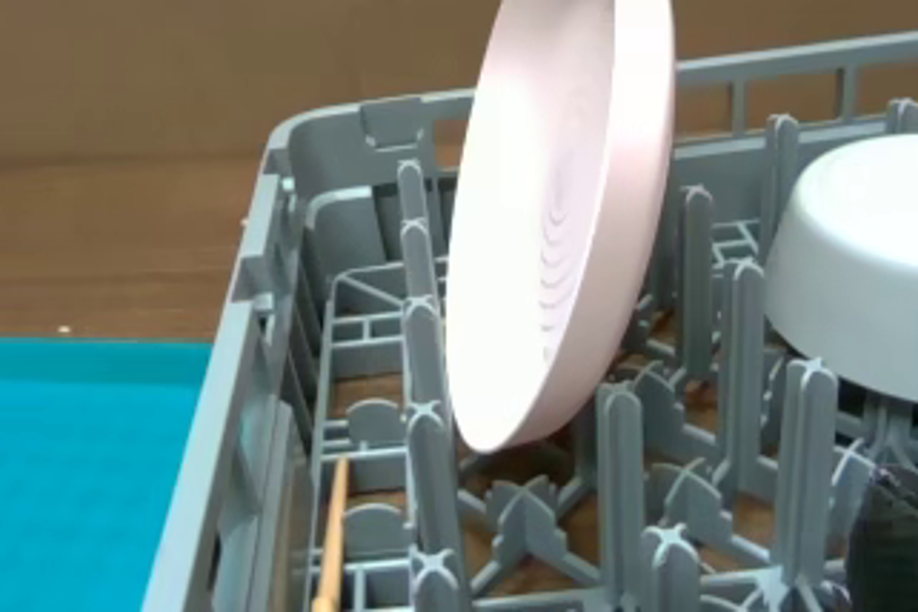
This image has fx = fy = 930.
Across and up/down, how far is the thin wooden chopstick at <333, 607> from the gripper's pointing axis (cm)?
Aligning the claw with the thin wooden chopstick at <333, 607> in the tool frame takes 2.2 cm left and 16.4 cm down.
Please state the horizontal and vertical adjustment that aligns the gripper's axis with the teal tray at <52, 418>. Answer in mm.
The alignment correction needed for the teal tray at <52, 418> in gripper coordinates is 159 mm left and 201 mm down.
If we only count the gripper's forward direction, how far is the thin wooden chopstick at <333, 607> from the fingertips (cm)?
The thin wooden chopstick at <333, 607> is 12.7 cm ahead.
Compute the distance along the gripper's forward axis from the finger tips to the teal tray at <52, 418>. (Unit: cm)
The teal tray at <52, 418>: 25.9 cm.
